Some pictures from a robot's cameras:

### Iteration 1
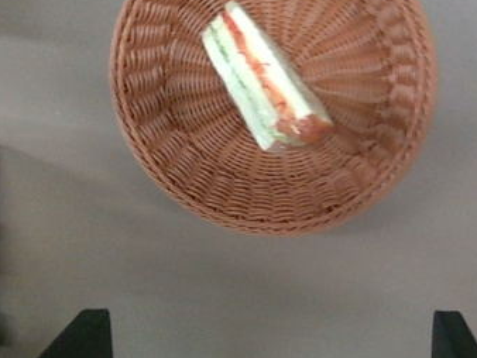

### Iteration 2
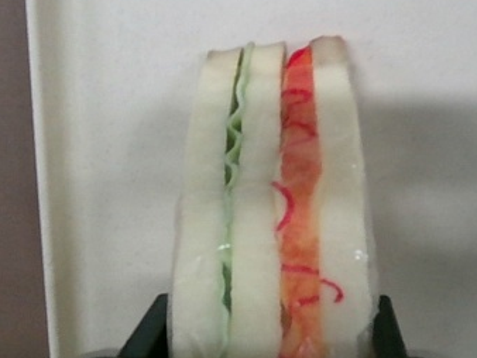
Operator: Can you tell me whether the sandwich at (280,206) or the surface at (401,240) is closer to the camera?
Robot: The sandwich at (280,206).
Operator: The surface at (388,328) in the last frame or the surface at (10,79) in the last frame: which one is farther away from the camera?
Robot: The surface at (10,79) in the last frame.
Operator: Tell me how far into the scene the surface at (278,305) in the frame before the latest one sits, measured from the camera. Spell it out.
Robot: Twenty-four inches.
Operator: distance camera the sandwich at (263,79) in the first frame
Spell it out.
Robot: Eighteen inches.
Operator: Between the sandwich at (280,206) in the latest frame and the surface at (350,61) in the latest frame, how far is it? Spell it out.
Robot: Three inches.
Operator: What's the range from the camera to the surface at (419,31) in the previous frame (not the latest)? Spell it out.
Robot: Eighteen inches.
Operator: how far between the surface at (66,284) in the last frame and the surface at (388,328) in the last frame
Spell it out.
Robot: Five inches.
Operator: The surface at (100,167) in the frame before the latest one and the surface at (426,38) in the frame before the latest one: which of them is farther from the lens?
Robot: The surface at (100,167) in the frame before the latest one.
